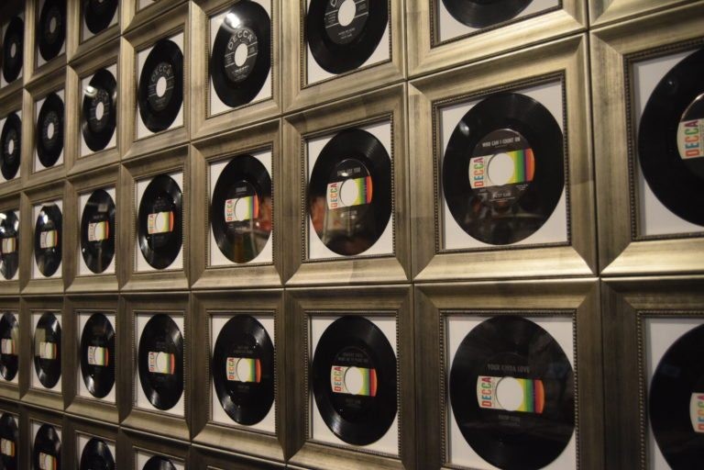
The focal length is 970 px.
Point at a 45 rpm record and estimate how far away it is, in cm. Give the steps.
Position in the image: (504, 168)
Endpoints: (489, 243), (517, 95)
Apparent size = √((517 - 489)² + (243 - 95)²) = 151 px
True size ≈ 17.3 cm
Depth = focal length × true size / apparent size = 970 × 17.3 / 151 = 111.1 cm
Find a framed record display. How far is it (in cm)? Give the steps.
Position in the image: (503, 169)
Endpoints: (485, 277), (523, 51)
Apparent size = √((523 - 485)² + (277 - 51)²) = 229 px
True size ≈ 26.2 cm
Depth = focal length × true size / apparent size = 970 × 26.2 / 229 = 111.0 cm
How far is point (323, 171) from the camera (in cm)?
128.9
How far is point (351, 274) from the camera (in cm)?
124.1
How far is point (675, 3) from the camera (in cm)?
99.0
